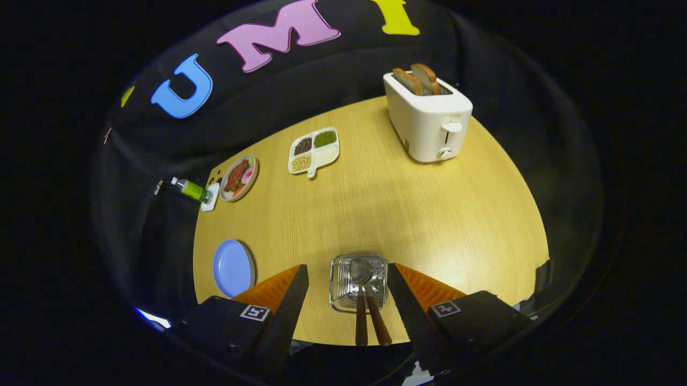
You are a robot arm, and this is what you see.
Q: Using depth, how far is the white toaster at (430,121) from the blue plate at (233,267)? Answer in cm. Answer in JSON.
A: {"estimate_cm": 60.2}
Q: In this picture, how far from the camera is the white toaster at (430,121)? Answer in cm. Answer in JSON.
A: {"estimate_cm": 21.7}
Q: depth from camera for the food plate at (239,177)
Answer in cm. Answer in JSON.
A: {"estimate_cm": 55.1}
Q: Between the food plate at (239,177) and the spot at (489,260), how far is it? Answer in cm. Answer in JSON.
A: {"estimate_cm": 76.0}
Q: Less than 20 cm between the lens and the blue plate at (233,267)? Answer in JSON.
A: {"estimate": false}
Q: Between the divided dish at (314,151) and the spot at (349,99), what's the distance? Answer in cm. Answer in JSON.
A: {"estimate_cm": 30.4}
